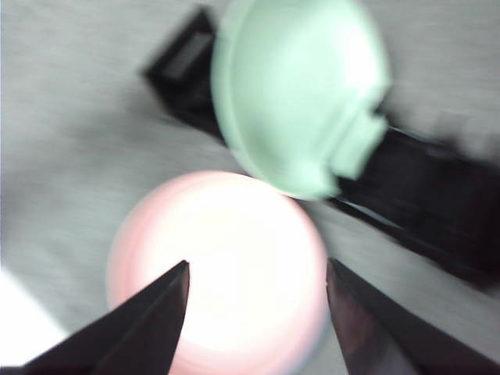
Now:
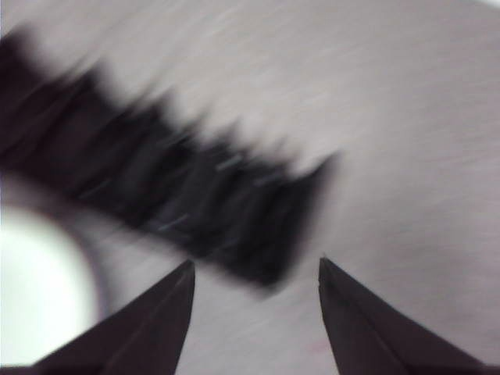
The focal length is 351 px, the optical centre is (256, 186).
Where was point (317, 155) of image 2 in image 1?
out of view
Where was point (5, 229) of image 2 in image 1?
[248, 189]
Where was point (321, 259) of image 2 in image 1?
on the gripper
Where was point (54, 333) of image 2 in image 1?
[283, 280]
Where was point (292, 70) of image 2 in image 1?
out of view
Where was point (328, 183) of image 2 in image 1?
out of view
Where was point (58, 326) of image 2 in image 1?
[287, 276]
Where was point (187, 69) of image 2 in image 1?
[406, 59]
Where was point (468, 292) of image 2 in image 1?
out of view
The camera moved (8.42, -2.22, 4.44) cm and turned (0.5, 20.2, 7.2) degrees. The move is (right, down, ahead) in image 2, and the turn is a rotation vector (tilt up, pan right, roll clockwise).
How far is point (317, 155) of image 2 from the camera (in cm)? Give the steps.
Match in image 1: out of view, so can't triangulate
Estimated depth: about 39.4 cm
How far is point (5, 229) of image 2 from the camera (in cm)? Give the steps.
Match in image 1: (248, 189)
Lens distortion: small
Corrected for the turn = (248, 189) rotated by (-0.5, -20.2, -7.2) degrees = (119, 202)
Disparity in x = 119 - 5 = 114 px
Pixels from centre = 119 - 256 = -137 px
Depth = (focal length * move right - pixels from centre * move ahead) / disparity = (351 * 8.42 - (-137) * 4.44) / 114 = (2955.42 - (-608.28)) / 114 = 3563.7 / 114 = 31.3 cm
